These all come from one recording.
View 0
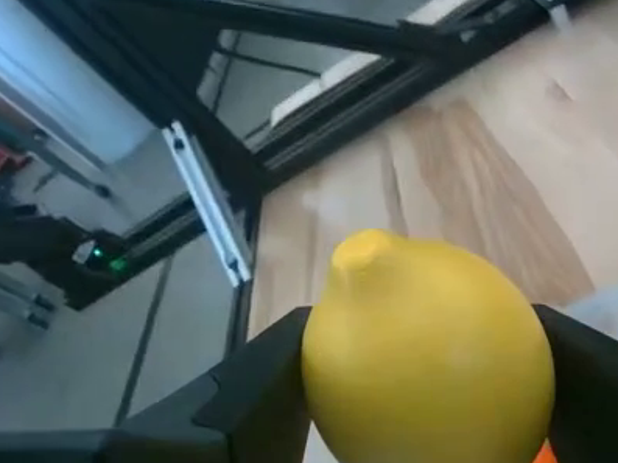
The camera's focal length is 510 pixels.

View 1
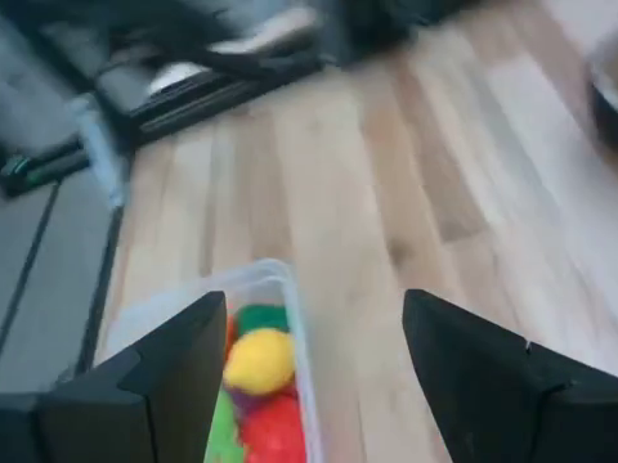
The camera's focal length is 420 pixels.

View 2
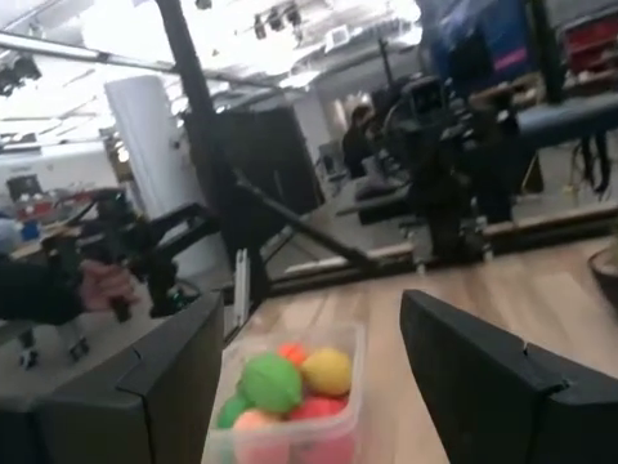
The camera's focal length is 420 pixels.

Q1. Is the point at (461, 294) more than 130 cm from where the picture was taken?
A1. No

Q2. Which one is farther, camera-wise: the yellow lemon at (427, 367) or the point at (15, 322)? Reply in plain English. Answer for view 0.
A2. It's the point at (15, 322).

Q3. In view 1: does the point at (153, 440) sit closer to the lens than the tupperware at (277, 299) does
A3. Yes

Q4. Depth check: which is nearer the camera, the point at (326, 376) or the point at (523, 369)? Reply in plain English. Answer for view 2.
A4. The point at (523, 369).

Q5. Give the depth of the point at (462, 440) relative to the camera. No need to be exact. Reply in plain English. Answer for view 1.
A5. 8 cm from the camera.

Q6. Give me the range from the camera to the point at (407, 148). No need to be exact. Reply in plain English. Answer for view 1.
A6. Around 41 cm.

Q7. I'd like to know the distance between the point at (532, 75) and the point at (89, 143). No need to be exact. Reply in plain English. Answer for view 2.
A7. Straight line: 478 cm.

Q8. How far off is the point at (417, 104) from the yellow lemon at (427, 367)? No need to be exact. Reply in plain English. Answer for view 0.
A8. Approximately 39 cm.

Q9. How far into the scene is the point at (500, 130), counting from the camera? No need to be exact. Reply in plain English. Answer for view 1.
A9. The depth is 38 cm.

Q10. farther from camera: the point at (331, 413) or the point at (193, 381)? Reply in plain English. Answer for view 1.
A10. The point at (331, 413) lies farther out.

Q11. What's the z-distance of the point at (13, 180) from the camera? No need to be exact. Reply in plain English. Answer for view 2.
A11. Somewhere near 418 cm.

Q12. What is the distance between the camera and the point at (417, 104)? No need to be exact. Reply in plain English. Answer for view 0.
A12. Around 44 cm.

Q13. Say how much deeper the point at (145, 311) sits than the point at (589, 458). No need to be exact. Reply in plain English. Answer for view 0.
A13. It's 235 cm farther away.

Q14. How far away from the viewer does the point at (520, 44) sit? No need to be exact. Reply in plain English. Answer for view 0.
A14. Somewhere near 39 cm.

